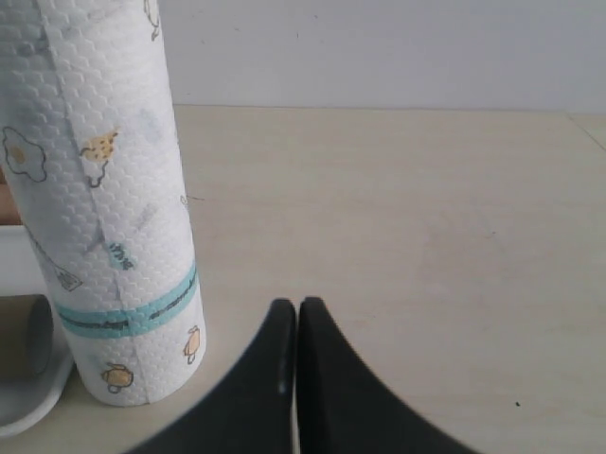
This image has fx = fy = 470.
### If the image were cropped to keep only x < width / 2, would the cardboard tube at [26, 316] be cut out?
no

### Suppose the cardboard tube gets flicked horizontally so it leaves the picture as soon as possible. Does it go right or left?
left

